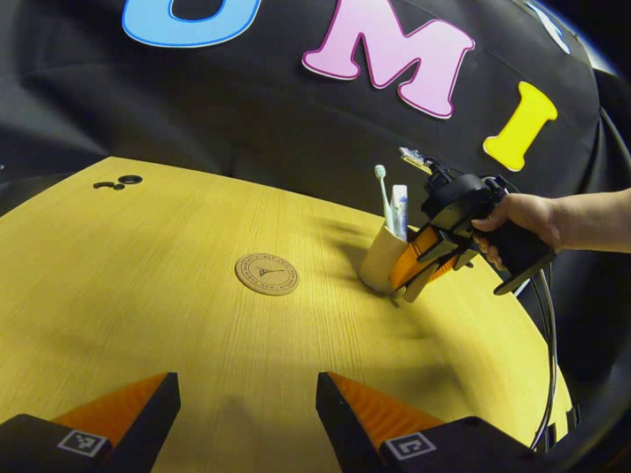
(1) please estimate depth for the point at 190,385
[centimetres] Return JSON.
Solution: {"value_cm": 19.2}
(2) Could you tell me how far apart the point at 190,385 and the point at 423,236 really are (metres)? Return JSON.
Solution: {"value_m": 0.325}
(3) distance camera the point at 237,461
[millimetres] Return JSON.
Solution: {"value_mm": 144}
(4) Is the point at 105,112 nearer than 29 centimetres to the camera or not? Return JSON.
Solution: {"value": false}
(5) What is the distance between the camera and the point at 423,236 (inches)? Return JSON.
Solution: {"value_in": 13.8}
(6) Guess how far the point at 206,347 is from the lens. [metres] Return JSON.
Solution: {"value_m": 0.236}
